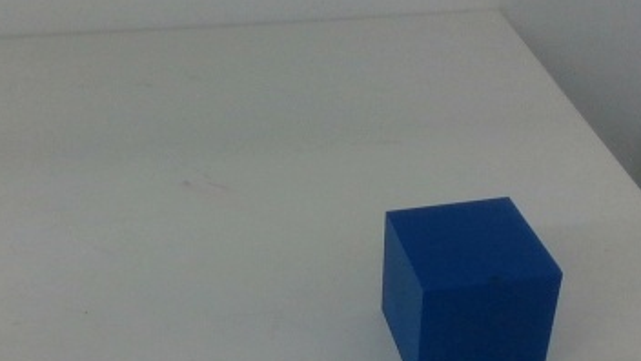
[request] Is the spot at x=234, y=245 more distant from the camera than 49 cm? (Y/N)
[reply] N
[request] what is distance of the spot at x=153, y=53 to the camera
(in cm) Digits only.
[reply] 58.2
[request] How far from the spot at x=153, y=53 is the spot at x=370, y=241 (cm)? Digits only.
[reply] 26.6
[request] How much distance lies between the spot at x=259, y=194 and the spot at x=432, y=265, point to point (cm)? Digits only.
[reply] 15.0
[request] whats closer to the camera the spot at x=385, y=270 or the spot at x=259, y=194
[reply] spot at x=385, y=270
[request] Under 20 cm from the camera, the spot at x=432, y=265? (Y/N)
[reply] N
